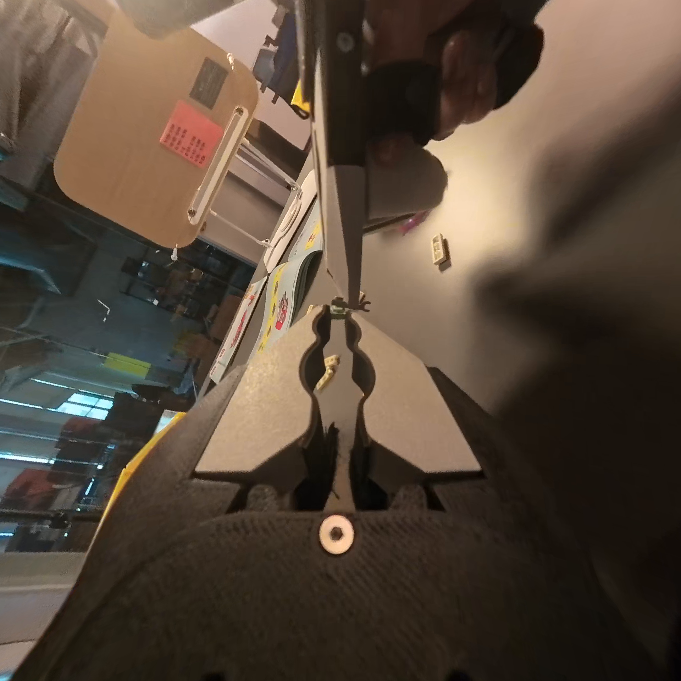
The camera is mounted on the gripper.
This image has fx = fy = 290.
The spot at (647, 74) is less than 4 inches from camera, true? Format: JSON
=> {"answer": false}
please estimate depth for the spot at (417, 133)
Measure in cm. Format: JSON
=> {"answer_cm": 12.6}
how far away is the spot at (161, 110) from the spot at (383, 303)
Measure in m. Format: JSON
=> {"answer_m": 0.553}
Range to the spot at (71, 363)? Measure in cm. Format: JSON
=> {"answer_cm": 441.6}
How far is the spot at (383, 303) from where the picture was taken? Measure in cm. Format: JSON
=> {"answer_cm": 22.7}
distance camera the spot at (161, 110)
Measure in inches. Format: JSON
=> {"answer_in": 19.0}
